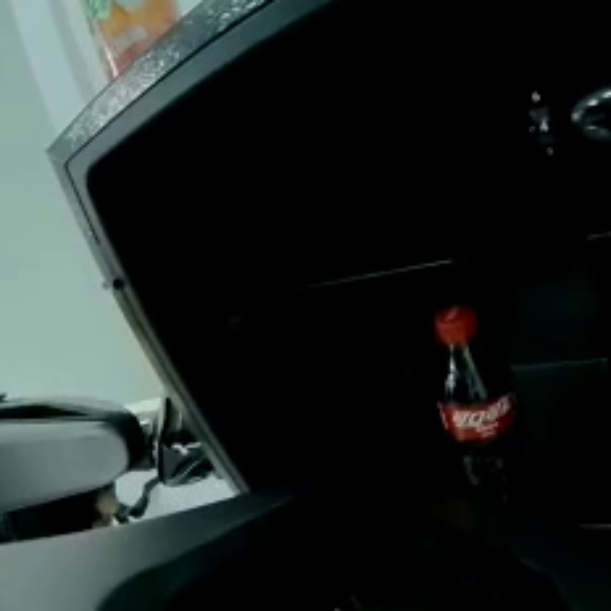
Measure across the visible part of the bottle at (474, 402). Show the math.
Real size: about 5.5 cm
Edge pixels: (440, 405), (513, 400)
Apparent size = sqrt((513 - 440)^2 + (405 - 400)^2) = 73 px
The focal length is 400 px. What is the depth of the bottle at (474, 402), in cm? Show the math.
Depth = focal length * real size / apparent size = 400 * 5.5 / 73 = 30.1 cm
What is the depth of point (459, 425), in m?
0.286
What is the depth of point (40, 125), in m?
0.636
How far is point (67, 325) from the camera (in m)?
0.850
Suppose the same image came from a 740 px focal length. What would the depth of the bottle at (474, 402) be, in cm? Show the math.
Depth = focal length * real size / apparent size = 740 * 5.5 / 73 = 55.8 cm
